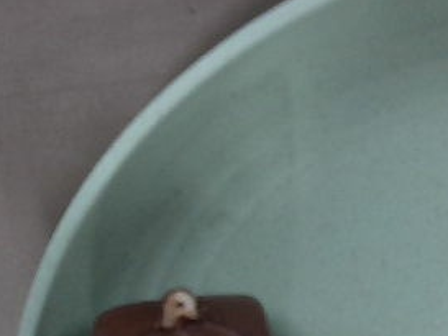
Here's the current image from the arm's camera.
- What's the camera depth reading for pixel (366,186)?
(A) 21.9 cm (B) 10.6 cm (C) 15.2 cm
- (C)
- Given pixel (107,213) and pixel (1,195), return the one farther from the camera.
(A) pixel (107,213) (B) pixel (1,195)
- (B)
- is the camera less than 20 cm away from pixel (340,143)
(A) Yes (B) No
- (A)
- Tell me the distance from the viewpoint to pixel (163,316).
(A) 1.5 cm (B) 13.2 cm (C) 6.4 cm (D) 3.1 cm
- (B)
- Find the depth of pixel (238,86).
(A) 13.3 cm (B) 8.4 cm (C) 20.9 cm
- (A)
